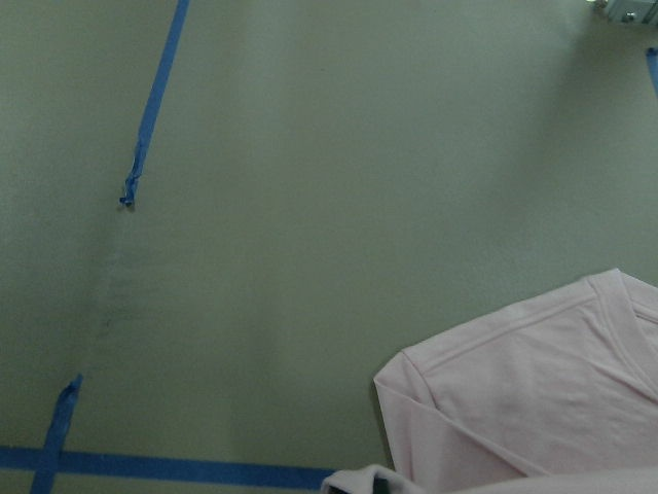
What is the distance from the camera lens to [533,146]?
1.160ft

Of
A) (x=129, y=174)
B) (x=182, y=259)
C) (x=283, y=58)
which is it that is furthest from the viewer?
(x=283, y=58)

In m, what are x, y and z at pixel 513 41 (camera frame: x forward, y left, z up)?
(0.405, -0.156, 0.176)

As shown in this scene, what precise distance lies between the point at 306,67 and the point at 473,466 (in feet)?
0.989

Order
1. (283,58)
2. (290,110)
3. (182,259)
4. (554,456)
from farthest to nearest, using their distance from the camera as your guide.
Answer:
(283,58), (290,110), (182,259), (554,456)

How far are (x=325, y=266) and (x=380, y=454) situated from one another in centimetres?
11.2

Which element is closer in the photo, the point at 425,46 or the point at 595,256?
the point at 595,256

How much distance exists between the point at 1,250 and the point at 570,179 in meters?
0.379

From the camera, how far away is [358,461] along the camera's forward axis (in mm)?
248

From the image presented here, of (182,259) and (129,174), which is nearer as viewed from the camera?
(182,259)

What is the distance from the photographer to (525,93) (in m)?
0.378

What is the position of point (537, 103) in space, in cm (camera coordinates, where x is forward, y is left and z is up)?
(37.4, -16.2, 11.5)

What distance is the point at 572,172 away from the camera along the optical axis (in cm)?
34.5

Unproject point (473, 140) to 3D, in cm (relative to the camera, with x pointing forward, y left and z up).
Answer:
(35.3, -10.6, 8.1)

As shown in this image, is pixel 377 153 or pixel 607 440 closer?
pixel 607 440

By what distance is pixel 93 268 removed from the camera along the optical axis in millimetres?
289

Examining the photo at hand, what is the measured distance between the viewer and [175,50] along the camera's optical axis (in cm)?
37.6

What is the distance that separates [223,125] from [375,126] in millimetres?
111

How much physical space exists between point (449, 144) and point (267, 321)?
7.30 inches

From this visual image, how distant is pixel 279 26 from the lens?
1.301 ft

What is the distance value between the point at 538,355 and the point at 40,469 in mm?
273

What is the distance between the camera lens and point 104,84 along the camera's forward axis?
35.6cm

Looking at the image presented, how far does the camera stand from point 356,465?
24.7 cm
